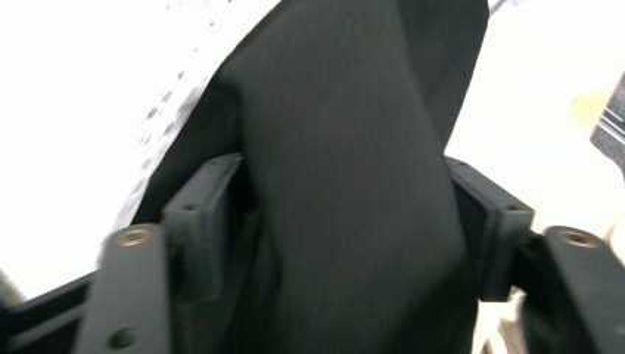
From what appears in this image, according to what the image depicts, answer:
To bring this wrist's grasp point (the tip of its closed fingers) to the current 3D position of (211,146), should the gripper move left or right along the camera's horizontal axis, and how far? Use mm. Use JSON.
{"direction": "left", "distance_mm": 50}

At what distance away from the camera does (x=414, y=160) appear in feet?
0.272

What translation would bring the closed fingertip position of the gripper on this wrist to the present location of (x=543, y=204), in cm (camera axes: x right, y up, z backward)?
(13.7, -1.1, -8.8)

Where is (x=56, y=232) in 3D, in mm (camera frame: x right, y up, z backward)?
(-105, -23, -131)

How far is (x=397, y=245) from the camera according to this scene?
0.257ft

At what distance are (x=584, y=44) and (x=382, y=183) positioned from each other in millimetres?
258

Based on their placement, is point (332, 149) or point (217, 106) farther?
point (217, 106)

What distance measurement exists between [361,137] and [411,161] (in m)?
0.014

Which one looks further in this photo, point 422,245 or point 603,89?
point 603,89

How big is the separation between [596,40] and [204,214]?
12.28 inches

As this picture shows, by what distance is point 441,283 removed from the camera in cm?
7.7

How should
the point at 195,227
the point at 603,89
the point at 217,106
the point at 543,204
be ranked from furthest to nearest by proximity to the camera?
the point at 603,89, the point at 543,204, the point at 217,106, the point at 195,227

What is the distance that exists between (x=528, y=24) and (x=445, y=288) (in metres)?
0.237

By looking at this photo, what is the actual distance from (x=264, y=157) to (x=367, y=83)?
34 mm

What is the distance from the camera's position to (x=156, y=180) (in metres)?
0.133

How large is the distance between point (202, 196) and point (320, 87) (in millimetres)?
42

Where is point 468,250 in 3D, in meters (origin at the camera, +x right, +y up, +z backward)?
(0.040, -0.019, -0.080)

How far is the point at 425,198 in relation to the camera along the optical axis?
3.19 inches

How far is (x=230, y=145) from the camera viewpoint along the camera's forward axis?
0.125 metres

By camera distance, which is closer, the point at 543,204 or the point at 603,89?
the point at 543,204

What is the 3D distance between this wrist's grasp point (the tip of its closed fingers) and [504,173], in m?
0.143

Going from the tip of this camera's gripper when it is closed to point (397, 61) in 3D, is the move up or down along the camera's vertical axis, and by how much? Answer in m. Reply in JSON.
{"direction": "up", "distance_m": 0.039}

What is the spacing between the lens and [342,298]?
0.078 meters

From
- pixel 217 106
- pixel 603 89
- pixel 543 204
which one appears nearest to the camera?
pixel 217 106

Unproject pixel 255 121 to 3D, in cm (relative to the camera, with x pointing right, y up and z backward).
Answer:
(-1.5, 1.5, -8.8)

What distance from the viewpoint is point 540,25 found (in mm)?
228

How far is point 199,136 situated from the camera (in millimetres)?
129
